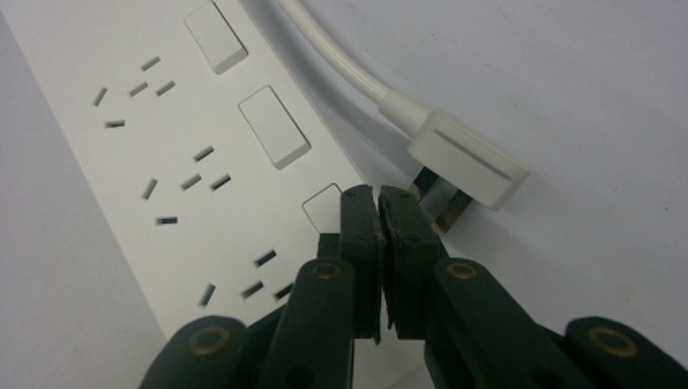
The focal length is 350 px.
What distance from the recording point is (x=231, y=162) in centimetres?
12.5

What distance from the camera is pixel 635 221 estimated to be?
0.416ft

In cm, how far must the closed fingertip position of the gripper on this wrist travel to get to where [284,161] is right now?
3.6

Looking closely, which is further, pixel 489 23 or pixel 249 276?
pixel 489 23

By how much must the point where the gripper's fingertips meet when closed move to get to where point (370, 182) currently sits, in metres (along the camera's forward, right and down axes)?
(0.030, 0.002, -0.013)

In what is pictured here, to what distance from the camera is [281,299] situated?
0.114 m

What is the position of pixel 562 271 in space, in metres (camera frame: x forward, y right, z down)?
(0.127, 0.080, 0.028)

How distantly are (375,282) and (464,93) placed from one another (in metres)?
0.099

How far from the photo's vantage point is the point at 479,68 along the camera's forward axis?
5.67 inches

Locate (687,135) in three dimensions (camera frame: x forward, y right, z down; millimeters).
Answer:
(130, 128, -22)

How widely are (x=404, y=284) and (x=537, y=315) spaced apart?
8.0 cm

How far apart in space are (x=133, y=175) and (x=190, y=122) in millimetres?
29

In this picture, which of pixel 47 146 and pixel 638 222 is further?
pixel 47 146

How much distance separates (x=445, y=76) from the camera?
14.5cm

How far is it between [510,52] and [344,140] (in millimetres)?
77

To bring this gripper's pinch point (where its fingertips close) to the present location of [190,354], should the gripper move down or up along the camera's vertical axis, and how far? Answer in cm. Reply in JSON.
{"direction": "down", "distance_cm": 1.6}

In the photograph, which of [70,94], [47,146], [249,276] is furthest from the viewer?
[47,146]

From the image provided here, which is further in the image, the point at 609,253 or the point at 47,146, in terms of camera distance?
the point at 47,146

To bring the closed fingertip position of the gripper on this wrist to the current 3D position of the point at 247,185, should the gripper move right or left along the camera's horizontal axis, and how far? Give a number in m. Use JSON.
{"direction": "left", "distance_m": 0.042}

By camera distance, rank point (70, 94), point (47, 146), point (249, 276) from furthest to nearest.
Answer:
point (47, 146) > point (70, 94) > point (249, 276)

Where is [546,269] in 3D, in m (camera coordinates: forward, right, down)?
(0.128, 0.074, 0.027)

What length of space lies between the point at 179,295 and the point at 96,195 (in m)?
0.051

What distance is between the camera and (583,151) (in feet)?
0.437

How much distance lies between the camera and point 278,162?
120mm

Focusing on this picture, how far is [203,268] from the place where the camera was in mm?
120

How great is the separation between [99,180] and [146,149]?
0.021m

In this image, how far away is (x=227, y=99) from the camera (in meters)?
0.129
